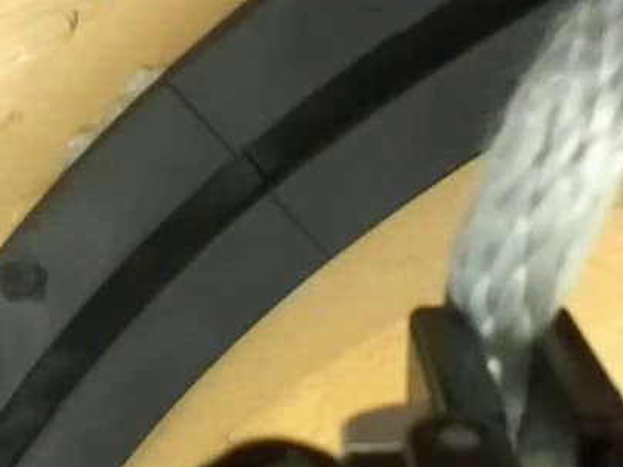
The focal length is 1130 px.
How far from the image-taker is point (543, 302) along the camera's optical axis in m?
0.156

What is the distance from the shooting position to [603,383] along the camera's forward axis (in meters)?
0.144

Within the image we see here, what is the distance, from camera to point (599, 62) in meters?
0.153

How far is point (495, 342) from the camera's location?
0.157 metres

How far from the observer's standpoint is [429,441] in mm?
125

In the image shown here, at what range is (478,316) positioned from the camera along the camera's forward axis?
0.158 metres

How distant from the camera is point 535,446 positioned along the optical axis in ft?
0.516

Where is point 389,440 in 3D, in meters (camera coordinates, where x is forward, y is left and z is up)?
(0.136, -0.009, -0.025)

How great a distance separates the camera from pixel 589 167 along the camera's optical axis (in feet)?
0.501

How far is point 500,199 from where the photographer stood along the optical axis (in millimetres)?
156
